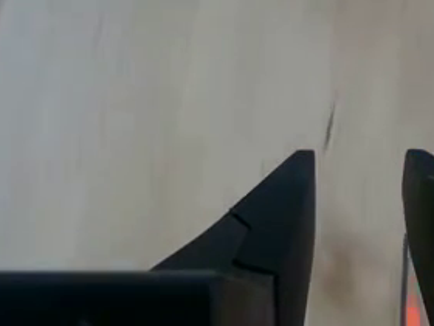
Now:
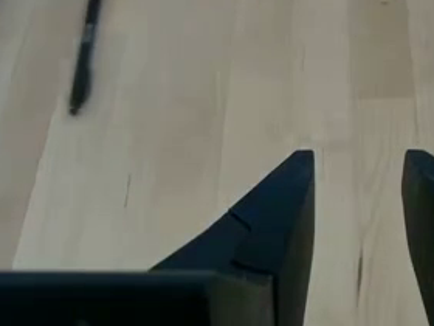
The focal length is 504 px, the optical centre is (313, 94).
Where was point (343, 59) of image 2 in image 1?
out of view
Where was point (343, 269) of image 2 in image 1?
[309, 128]
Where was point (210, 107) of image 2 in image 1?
out of view
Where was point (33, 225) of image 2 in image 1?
out of view
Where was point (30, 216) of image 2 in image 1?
out of view
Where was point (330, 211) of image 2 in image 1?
[303, 71]
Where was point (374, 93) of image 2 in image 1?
out of view
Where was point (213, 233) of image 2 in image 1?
on the gripper
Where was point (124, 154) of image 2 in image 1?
out of view
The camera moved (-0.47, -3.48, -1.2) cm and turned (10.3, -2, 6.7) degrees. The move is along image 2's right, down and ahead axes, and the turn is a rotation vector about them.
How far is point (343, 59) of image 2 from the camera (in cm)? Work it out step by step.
Match in image 1: out of view, so can't triangulate
Depth ≈ 39.2 cm
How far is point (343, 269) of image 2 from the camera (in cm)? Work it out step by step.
Match in image 1: (309, 128)
Lens distortion: small
Without the rotation = (309, 128) rotated by (-10.3, 2, -6.7) degrees = (336, 220)
Shift in y = 220 - 269 = -49 px
Pixels from centre = 220 - 94 = 126 px
Depth = (focal length · move down - pixels from centre · move ahead) / shift = (504 · (-3.48) - 126 · (-1.2)) / (-49) = (-1753.92 - (-151.2)) / (-49) = -1602.72 / (-49) = 32.7 cm
